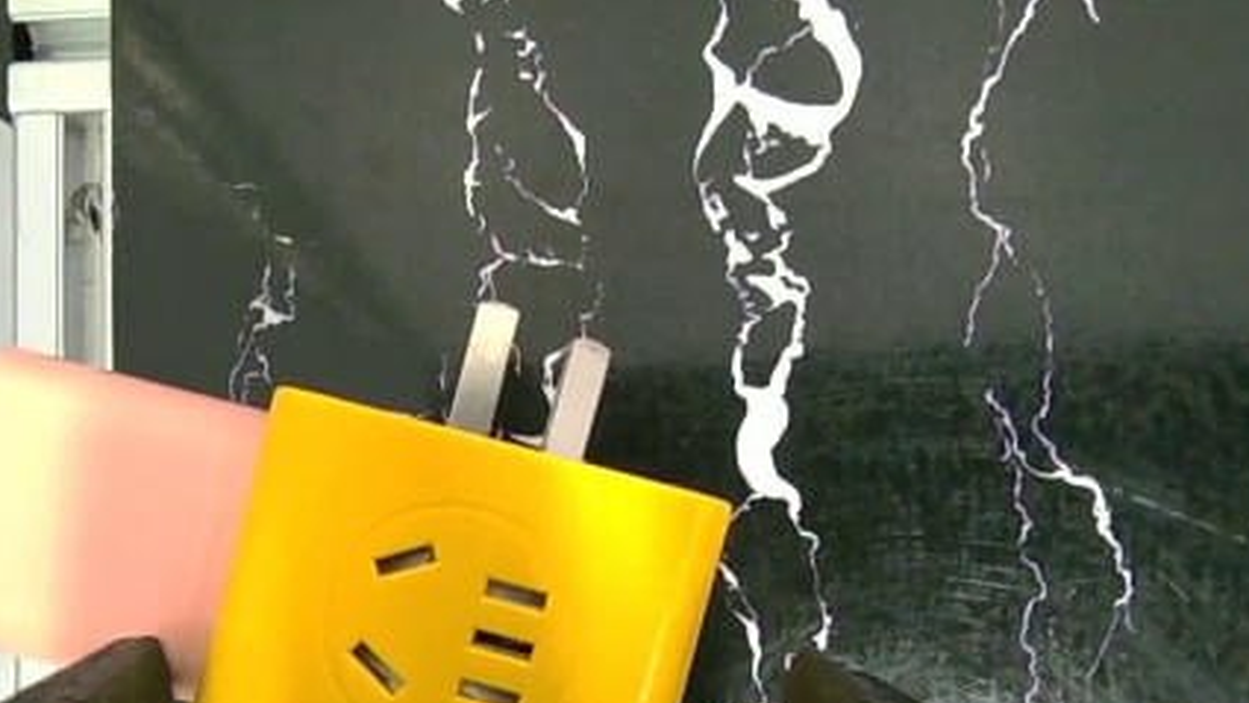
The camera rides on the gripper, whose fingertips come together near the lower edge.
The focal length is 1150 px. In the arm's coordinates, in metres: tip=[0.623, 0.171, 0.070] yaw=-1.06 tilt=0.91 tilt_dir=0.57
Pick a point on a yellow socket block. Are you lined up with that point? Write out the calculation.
Yellow socket block: at (465, 613)
Going straight down, the gripper lands at: (477, 671)
Offset right in the image ~ -0.001 m
Offset up in the image ~ 0.007 m
Image right, in the arm's axes = (cos(yaw), sin(yaw)) = (cos(-1.06), sin(-1.06)) = (0.489, -0.872)
Image up, in the arm's axes = (-sin(yaw), cos(yaw)) = (0.872, 0.489)
Move = offset right * image right + offset up * image up = -0.001 * (0.489, -0.872) + 0.007 * (0.872, 0.489) = (0.006, 0.004) m
New position = tip + move = (0.623, 0.171) + (0.006, 0.004) = (0.629, 0.175) m
Length of the move = sqrt(0.006**2 + 0.004**2) = 0.007 m
Lined up (within 0.02 m)? 0.007 < 0.02, so yes
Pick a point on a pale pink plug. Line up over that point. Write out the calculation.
Pale pink plug: at (98, 489)
Going straight down, the gripper lands at: (477, 671)
Offset right in the image ~ -0.053 m
Offset up in the image ~ 0.023 m
Image right, in the arm's axes = (cos(yaw), sin(yaw)) = (cos(-1.06), sin(-1.06)) = (0.489, -0.872)
Image up, in the arm's axes = (-sin(yaw), cos(yaw)) = (0.872, 0.489)
Move = offset right * image right + offset up * image up = -0.053 * (0.489, -0.872) + 0.023 * (0.872, 0.489) = (-0.006, 0.057) m
New position = tip + move = (0.623, 0.171) + (-0.006, 0.057) = (0.617, 0.228) m
Length of the move = sqrt((-0.006)**2 + 0.057**2) = 0.057 m
Lined up before the move (within 0.02 m)? 0.057 >= 0.02, so no
